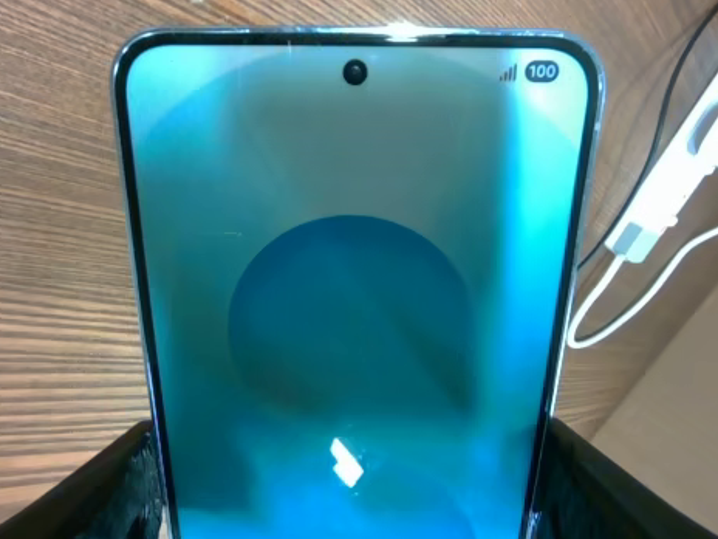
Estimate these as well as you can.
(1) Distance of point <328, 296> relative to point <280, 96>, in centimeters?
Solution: 3.1cm
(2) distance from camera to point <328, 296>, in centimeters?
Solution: 8.1cm
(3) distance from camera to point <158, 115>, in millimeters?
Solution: 72mm
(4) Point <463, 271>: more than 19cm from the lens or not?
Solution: no
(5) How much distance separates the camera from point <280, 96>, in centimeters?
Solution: 7.2cm
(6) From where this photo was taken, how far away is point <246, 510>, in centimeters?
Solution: 9.2cm
